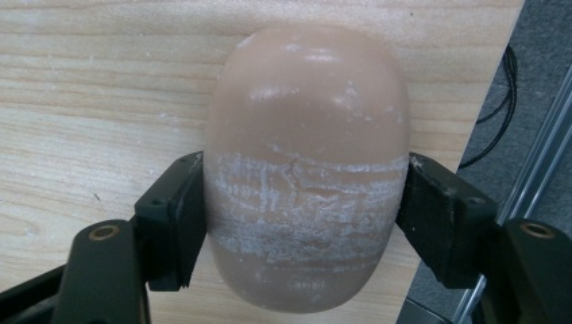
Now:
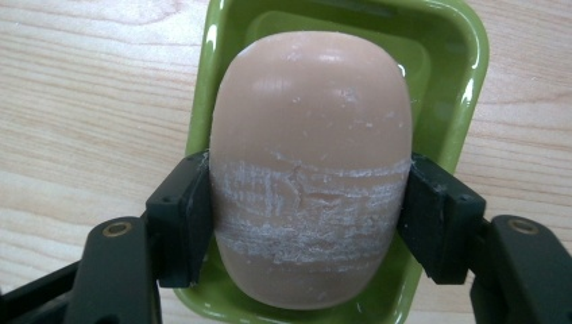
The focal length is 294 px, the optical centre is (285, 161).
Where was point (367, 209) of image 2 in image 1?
moved
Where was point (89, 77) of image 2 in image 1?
out of view
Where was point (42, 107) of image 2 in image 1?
out of view
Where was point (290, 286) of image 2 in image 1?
moved
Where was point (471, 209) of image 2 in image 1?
on the gripper
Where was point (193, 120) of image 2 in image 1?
moved
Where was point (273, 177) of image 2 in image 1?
moved
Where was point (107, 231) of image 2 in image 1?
on the gripper
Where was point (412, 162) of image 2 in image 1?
on the gripper
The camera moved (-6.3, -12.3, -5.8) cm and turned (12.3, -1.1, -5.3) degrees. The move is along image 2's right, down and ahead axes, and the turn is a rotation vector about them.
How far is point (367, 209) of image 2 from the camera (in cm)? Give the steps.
Match in image 1: it moved, so can't triangulate
Estimated depth ≈ 7.5 cm
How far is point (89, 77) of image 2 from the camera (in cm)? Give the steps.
Match in image 1: out of view, so can't triangulate
Estimated depth ≈ 13.5 cm
